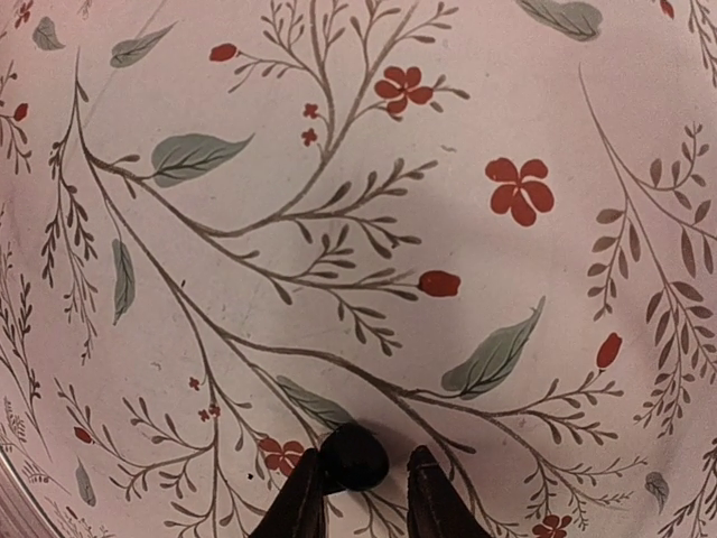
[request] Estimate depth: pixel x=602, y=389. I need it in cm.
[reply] approx. 8.4cm
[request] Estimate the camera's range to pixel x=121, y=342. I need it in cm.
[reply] approx. 10.4cm
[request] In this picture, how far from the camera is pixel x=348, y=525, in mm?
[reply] approx. 100mm
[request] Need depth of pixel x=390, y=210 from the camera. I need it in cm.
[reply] approx. 8.7cm
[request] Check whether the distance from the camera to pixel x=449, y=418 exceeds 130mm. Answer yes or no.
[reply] no
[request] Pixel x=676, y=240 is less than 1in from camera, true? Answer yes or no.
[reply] no
